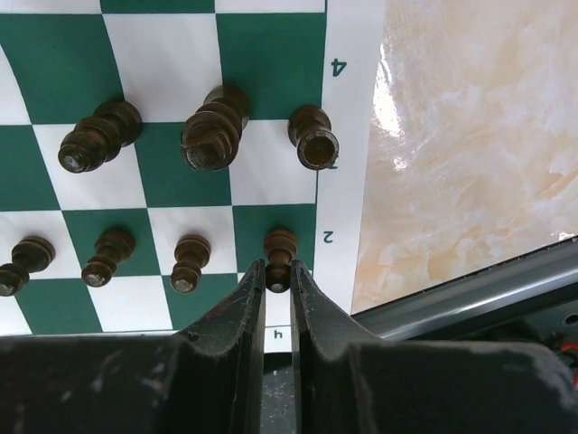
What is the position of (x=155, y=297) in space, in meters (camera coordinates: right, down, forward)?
(-0.068, 0.039, 0.180)

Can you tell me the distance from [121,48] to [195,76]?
2.6cm

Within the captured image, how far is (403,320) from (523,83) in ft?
0.429

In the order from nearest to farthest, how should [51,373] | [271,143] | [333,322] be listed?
[51,373], [333,322], [271,143]

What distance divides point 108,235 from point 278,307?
90mm

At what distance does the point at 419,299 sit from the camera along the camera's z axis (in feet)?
0.653

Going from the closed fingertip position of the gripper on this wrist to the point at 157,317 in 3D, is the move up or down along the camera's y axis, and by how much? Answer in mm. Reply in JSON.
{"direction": "down", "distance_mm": 32}

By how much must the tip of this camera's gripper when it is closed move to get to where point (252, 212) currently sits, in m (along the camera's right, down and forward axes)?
(-0.013, -0.024, 0.010)

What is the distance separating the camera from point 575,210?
16.9 cm

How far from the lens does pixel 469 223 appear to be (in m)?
0.169

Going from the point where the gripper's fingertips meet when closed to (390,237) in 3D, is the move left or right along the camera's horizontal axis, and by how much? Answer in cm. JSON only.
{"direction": "right", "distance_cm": 5.3}

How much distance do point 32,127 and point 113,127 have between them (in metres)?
0.047

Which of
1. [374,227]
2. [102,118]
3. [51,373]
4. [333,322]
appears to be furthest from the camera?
[374,227]

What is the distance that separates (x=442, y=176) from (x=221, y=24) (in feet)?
0.359

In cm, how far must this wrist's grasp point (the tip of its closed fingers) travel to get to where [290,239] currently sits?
1.6

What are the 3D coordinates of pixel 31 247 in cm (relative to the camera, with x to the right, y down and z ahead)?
(-11.3, 1.2, 15.4)

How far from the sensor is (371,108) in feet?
0.454

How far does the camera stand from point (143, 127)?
0.451 feet

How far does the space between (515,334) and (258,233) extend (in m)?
0.148

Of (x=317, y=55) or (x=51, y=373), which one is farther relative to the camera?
(x=317, y=55)

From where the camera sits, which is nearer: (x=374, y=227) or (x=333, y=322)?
(x=333, y=322)

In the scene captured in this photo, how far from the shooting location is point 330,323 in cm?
8.4

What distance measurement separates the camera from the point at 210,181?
15.0 centimetres

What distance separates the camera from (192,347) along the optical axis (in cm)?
3.6

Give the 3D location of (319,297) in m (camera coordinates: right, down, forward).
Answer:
(0.009, 0.022, 0.101)

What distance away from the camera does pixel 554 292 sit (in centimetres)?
19.2

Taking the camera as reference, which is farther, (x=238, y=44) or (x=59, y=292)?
(x=59, y=292)
